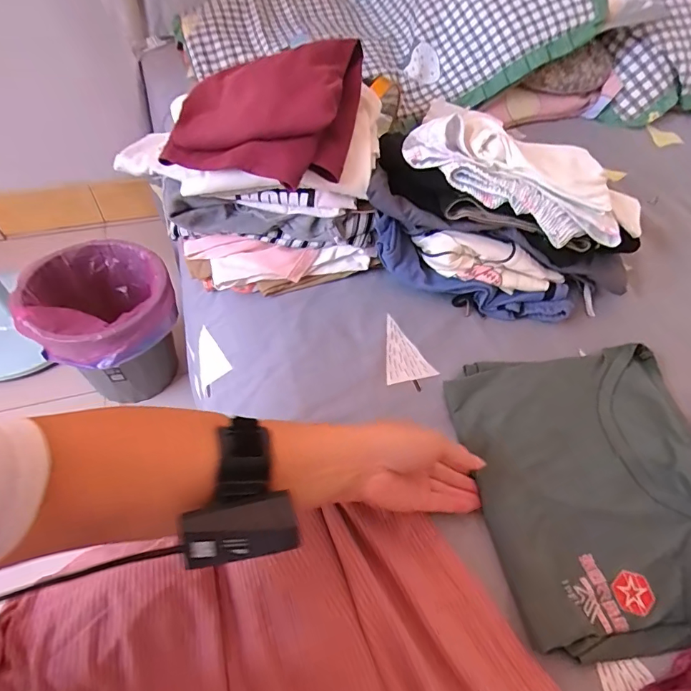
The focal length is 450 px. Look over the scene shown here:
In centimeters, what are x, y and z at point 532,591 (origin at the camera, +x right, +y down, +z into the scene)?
(15.4, 20.3, 36.7)

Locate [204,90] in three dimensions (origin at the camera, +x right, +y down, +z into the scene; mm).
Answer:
(-154, -279, 488)

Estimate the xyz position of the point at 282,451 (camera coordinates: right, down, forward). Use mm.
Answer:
(-44, 74, 312)

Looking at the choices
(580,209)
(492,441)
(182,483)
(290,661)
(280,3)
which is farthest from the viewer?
(280,3)

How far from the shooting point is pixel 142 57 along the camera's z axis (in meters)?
0.918

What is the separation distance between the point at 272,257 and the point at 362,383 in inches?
7.54

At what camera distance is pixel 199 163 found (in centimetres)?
47.6

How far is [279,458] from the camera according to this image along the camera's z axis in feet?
1.016

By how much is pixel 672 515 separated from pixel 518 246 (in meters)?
0.314

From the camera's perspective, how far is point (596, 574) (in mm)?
382

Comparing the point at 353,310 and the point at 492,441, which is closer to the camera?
the point at 492,441

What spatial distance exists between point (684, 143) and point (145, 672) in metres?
1.129

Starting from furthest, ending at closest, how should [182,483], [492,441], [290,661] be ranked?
[492,441] > [290,661] > [182,483]

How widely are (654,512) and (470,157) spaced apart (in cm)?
39.4

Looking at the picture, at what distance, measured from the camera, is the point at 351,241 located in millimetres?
552

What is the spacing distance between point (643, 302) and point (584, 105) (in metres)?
0.515

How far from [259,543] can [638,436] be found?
0.395 meters

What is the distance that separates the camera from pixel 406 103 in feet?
2.606

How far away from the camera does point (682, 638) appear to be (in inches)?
14.14

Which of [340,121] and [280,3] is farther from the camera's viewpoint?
[280,3]

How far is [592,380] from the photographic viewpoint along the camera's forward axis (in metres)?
0.492

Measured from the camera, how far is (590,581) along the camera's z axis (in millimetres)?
379

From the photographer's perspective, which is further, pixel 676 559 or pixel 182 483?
pixel 676 559
